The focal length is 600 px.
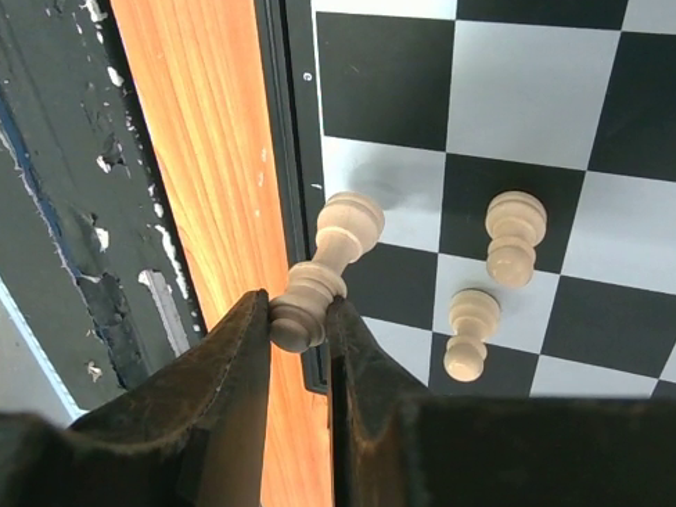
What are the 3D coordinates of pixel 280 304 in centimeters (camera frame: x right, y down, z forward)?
(-1.3, 1.2, 13.9)

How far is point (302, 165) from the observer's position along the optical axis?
0.588ft

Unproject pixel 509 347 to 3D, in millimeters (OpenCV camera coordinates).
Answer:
(56, 31, 199)

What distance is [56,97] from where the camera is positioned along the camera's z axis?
222 millimetres

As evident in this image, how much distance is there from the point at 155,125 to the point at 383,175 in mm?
94

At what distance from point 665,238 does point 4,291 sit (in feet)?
1.040

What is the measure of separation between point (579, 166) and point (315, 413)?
197mm

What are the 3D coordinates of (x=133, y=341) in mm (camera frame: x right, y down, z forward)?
(-110, 47, 319)

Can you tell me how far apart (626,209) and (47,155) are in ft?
0.713

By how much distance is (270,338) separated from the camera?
0.438ft

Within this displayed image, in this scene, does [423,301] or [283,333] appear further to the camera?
[423,301]

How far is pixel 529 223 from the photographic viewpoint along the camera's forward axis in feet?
0.509

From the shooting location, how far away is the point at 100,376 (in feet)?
1.112

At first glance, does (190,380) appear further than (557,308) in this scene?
No

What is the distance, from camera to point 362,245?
15.9cm

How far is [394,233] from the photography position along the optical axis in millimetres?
184

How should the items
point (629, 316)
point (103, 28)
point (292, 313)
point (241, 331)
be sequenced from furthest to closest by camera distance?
point (103, 28) → point (629, 316) → point (292, 313) → point (241, 331)

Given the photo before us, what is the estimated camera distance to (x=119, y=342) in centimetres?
31.8

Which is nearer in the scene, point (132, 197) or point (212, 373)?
point (212, 373)

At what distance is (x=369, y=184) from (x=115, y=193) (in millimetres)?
124

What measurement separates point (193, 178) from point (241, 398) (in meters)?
0.148

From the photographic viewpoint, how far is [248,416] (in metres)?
0.097

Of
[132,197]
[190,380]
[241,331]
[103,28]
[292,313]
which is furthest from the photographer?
[132,197]
